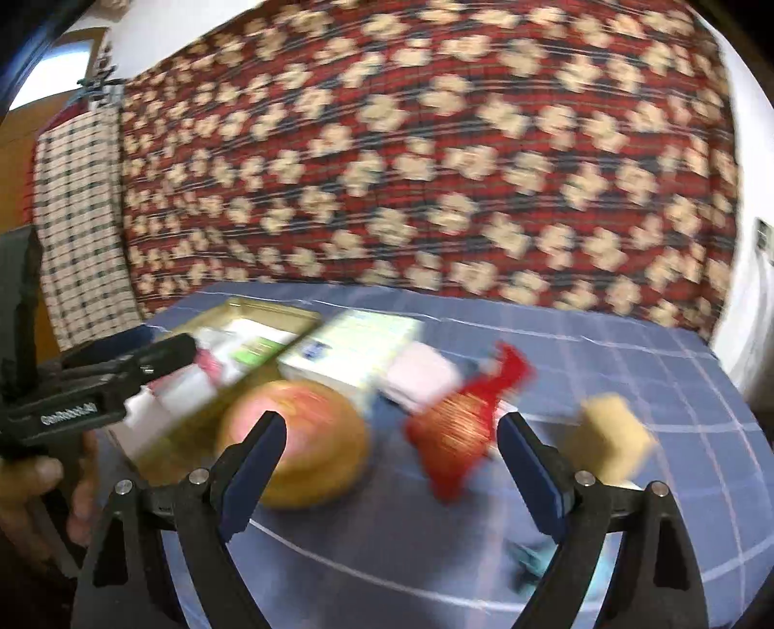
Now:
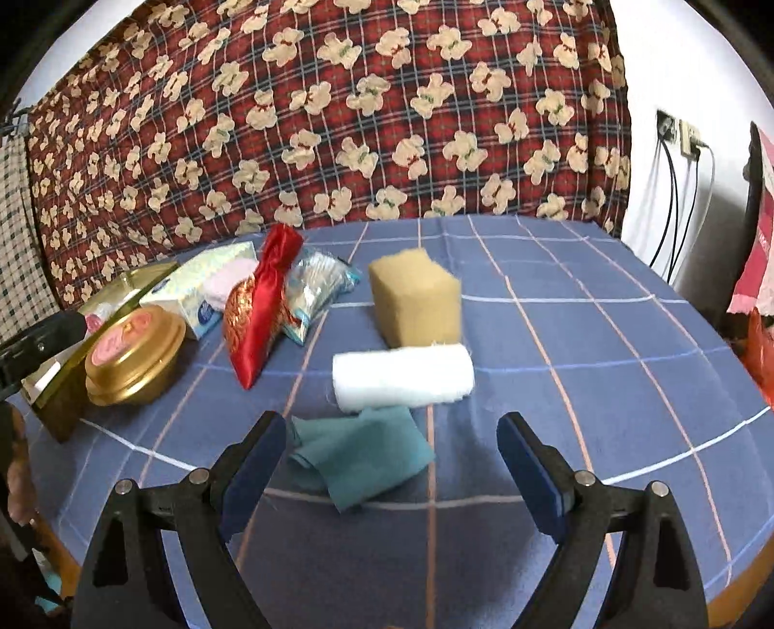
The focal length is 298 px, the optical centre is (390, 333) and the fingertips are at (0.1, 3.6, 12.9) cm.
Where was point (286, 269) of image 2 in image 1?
[502, 389]
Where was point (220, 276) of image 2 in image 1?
[407, 367]
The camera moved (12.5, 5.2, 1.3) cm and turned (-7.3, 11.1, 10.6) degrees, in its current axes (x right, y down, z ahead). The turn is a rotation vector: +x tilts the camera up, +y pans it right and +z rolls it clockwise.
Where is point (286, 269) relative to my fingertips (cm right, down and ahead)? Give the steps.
Match in image 1: (502, 389)
Lens distortion: too large to triangulate
Depth ≈ 20.4 cm
Right of the camera ≈ -7.6 cm
Down from the camera ≈ -4.6 cm
From the fingertips = (right, down, depth) − fingertips = (-7.6, -4.6, 20.4) − (0.1, 3.6, 12.9) = (-7.7, -8.2, 7.5) cm
If I closed now, would that point be between the fingertips? no
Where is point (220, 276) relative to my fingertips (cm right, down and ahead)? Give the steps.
Match in image 1: (407, 367)
Lens distortion: too large to triangulate
Depth ≈ 25.2 cm
Right of the camera ≈ -16.6 cm
Down from the camera ≈ -5.5 cm
From the fingertips = (right, down, depth) − fingertips = (-16.6, -5.5, 25.2) − (0.1, 3.6, 12.9) = (-16.7, -9.1, 12.3) cm
If I closed now, would that point be between the fingertips? no
